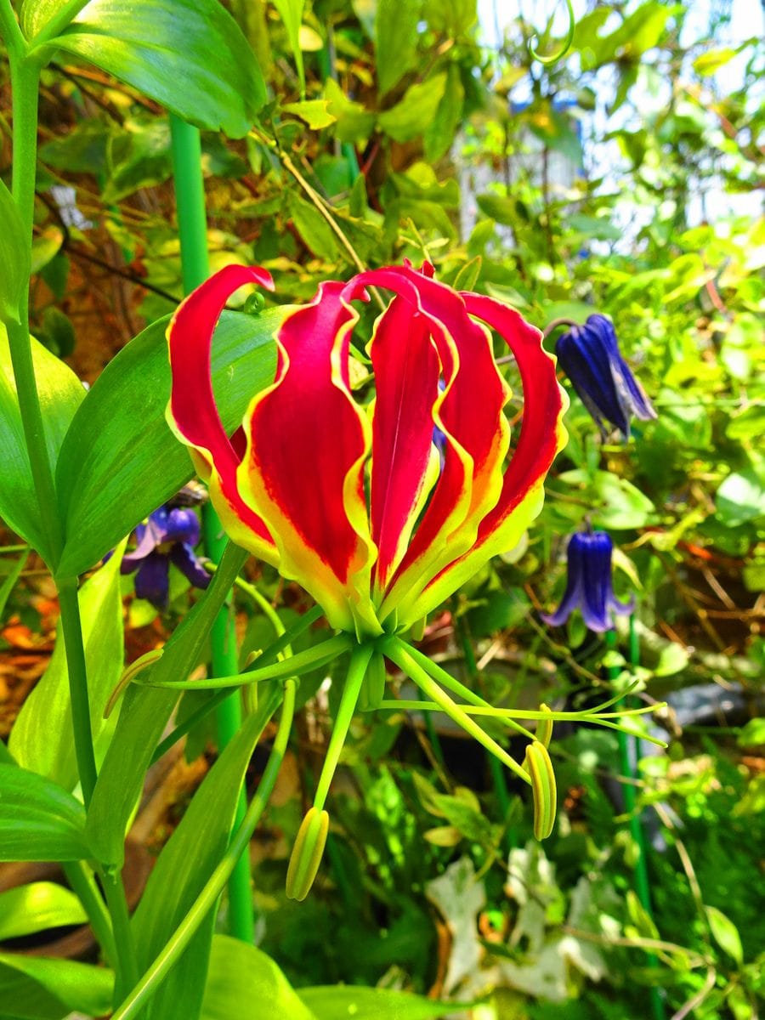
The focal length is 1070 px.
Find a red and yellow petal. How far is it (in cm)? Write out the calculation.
Position in the image: (314, 463)
Opposite edges: (302, 307), (332, 626)
Apparent size = sqrt((332 - 302)**2 + (626 - 307)**2) = 320 px
True size ~ 6.3 cm
Depth = focal length * true size / apparent size = 1070 * 6.3 / 320 = 21.1 cm
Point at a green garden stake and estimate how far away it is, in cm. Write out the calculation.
Position in the image: (213, 530)
Opposite edges: (183, 121), (244, 940)
Apparent size = sqrt((244 - 183)**2 + (940 - 121)**2) = 821 px
True size ~ 26.4 cm
Depth = focal length * true size / apparent size = 1070 * 26.4 / 821 = 34.4 cm
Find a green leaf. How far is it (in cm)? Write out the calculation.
Position in the image: (151, 719)
Opposite edges: (96, 857), (230, 545)
Apparent size = sqrt((230 - 96)**2 + (857 - 545)**2) = 340 px
True size ~ 7.4 cm
Depth = focal length * true size / apparent size = 1070 * 7.4 / 340 = 23.3 cm
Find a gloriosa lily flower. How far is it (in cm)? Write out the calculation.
Position in the image: (372, 455)
Opposite edges: (173, 391), (541, 485)
Apparent size = sqrt((541 - 173)**2 + (485 - 391)**2) = 380 px
True size ~ 7.8 cm
Depth = focal length * true size / apparent size = 1070 * 7.8 / 380 = 22.0 cm
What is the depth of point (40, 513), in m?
0.241
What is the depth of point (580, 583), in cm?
51.3
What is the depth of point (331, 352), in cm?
19.8
